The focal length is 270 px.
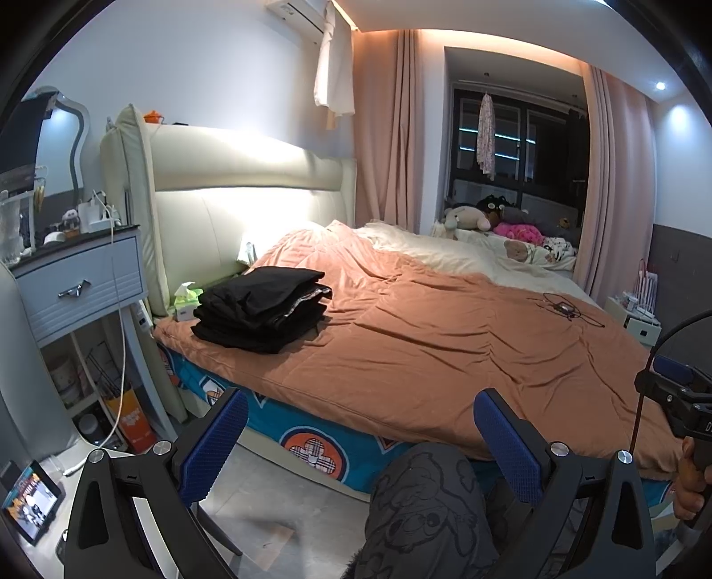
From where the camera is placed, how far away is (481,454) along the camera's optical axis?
1.190 feet

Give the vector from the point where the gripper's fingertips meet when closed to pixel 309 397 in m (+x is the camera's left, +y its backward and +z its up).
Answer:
(0.079, -0.328, -0.124)

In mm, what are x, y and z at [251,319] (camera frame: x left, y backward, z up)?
(196, -491, -24)

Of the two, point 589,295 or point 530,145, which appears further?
point 530,145

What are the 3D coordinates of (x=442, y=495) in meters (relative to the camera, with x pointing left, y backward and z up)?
(-0.095, -0.236, -0.205)

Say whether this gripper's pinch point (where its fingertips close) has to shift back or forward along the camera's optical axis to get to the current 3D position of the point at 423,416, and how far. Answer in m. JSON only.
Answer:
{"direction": "forward", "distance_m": 0.285}

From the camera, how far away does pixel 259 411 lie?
0.529 metres

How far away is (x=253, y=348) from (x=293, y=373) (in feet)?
0.344

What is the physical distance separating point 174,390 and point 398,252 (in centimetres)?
115.5

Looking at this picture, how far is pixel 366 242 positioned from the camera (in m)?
1.343

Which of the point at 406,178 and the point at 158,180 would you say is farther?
the point at 406,178

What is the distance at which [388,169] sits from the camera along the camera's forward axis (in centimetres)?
177.4

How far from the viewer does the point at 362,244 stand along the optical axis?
1.281 metres

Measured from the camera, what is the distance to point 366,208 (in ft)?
6.433

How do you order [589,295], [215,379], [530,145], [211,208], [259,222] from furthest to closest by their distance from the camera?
[530,145], [589,295], [259,222], [211,208], [215,379]

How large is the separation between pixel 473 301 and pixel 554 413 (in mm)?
585

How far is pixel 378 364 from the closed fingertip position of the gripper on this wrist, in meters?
0.436

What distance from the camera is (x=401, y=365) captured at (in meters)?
0.559

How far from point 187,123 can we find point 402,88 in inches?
57.75

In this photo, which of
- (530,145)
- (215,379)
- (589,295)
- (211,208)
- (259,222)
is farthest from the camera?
(530,145)

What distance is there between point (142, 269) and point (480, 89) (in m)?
3.014

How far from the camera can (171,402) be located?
68.9 centimetres

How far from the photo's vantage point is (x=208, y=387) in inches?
22.93

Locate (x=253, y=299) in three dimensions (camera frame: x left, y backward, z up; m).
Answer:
(0.201, -0.514, 0.014)

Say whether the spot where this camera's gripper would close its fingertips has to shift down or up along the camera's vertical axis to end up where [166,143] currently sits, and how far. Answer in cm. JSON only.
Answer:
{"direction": "up", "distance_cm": 54.6}

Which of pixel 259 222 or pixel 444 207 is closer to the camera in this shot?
pixel 259 222

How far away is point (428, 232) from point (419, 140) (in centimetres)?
69.3
